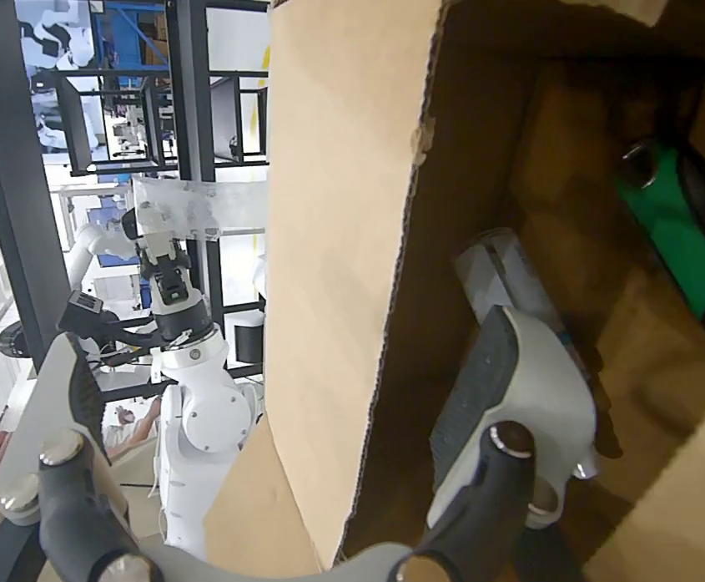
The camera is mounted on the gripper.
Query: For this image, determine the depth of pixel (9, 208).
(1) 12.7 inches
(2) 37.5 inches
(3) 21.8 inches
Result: (3)
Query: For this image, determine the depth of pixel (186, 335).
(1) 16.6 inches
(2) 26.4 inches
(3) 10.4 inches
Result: (1)
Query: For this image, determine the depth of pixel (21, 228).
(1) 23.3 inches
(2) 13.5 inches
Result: (1)
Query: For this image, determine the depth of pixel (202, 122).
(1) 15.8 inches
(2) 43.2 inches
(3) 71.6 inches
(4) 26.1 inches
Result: (4)
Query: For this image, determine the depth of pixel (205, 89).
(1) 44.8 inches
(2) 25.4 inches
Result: (2)
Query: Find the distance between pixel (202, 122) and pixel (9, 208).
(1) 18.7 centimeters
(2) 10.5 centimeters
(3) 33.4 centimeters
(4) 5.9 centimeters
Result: (3)
